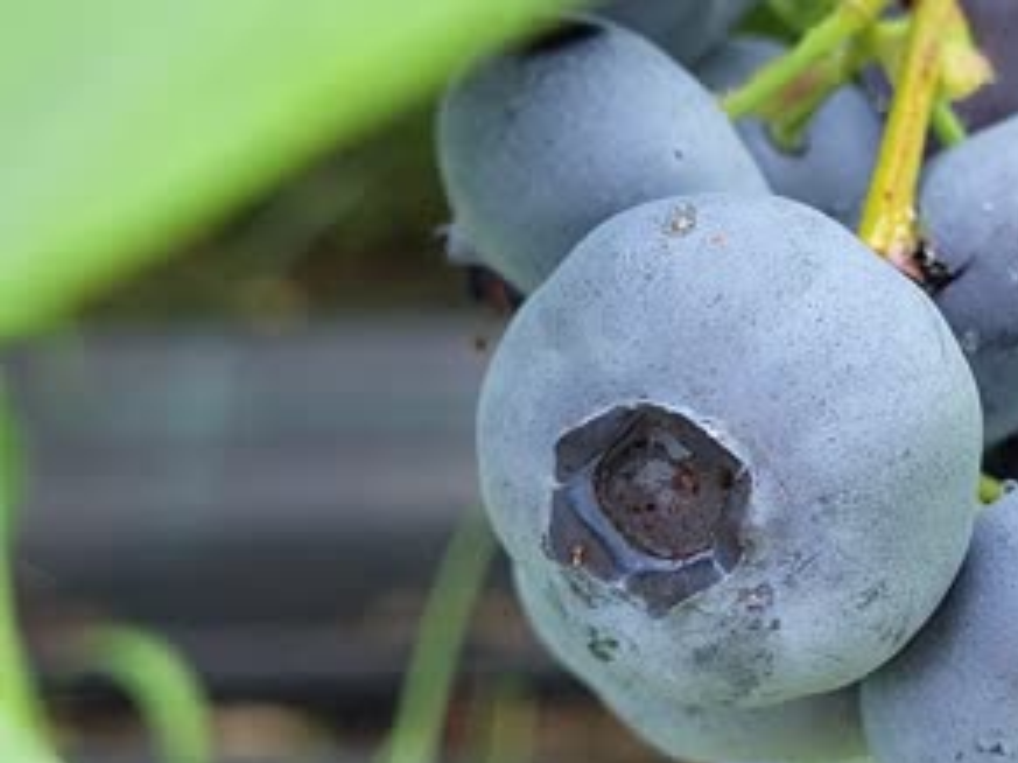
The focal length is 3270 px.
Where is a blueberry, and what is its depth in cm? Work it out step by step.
Position in the image: (732, 449)
Edges: (592, 232), (872, 666)
Span in the image = sqrt((872 - 592)^2 + (666 - 232)^2) = 516 px
Real span ≈ 1.8 cm
Distance = focal length * real span / span in the image = 3270 * 1.8 / 516 = 11.4 cm
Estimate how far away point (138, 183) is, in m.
0.068
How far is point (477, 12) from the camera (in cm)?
6.9
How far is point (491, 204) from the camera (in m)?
0.127
